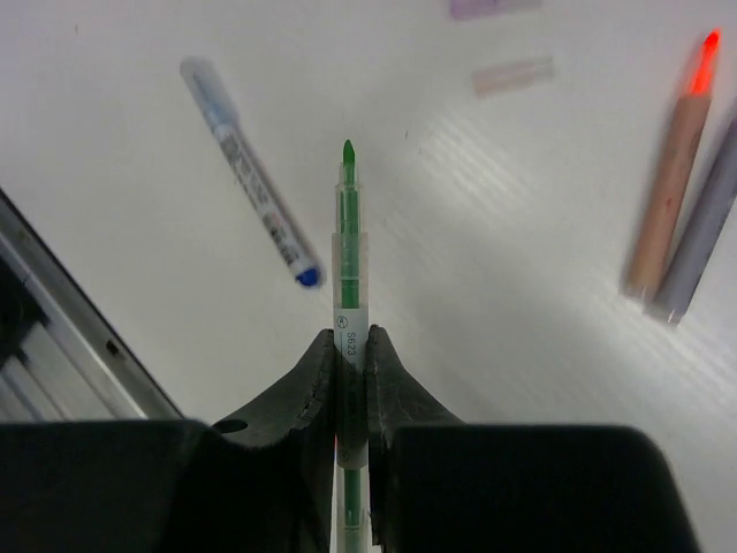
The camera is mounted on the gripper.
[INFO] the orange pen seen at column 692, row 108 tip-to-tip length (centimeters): 10.4
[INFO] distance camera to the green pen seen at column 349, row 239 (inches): 5.2
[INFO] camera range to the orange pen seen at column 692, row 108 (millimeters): 171
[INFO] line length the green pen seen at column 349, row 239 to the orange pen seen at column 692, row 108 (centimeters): 14.5
